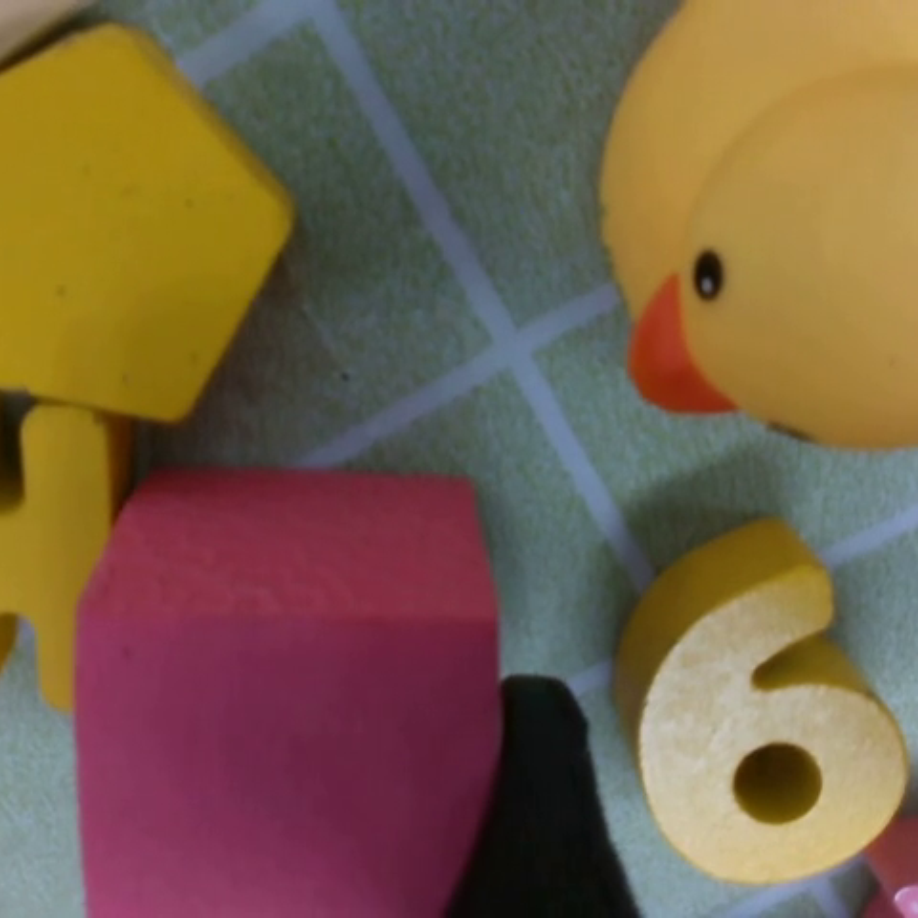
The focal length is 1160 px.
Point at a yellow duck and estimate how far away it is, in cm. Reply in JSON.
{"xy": [808, 213], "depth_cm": 7.8}
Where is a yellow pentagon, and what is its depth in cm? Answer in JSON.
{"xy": [83, 213], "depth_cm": 10.1}
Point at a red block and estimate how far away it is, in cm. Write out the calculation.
Location: (293, 691)
Endpoints: (75, 694), (500, 694)
Span in the image = 500 - 75 = 425 px
Physical span ≈ 3.3 cm
Depth = focal length · physical span / span in the image = 1160 · 3.3 / 425 = 9.0 cm
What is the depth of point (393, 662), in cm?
9.0
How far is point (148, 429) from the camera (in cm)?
12.1
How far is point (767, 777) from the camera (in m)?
0.129
